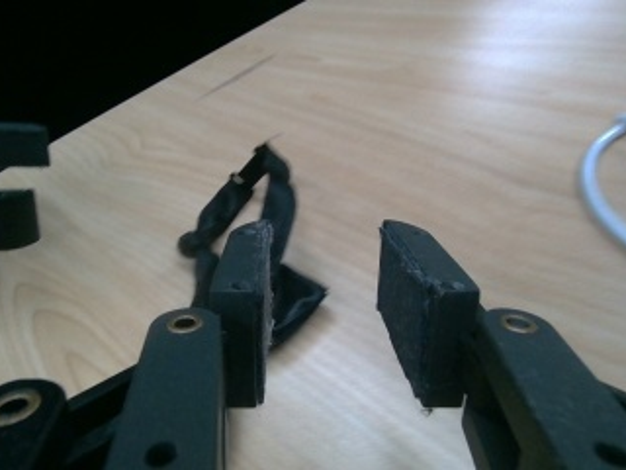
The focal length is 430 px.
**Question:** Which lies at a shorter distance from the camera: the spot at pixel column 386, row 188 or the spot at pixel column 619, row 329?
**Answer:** spot at pixel column 619, row 329

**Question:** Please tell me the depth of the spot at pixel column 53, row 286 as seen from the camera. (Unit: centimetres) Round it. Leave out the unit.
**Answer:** 21

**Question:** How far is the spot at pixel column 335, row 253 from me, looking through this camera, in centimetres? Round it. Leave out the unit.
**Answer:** 20

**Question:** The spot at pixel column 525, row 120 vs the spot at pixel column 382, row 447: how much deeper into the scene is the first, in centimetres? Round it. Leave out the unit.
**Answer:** 11

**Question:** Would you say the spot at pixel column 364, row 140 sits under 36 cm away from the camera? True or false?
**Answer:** True.

